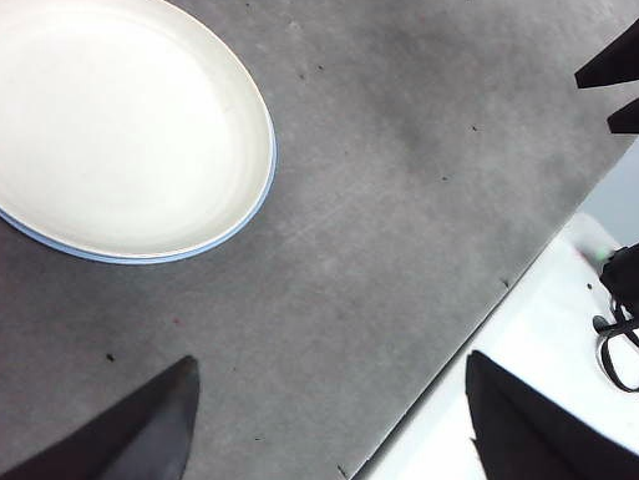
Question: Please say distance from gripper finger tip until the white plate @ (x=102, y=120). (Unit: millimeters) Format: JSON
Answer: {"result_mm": 326}

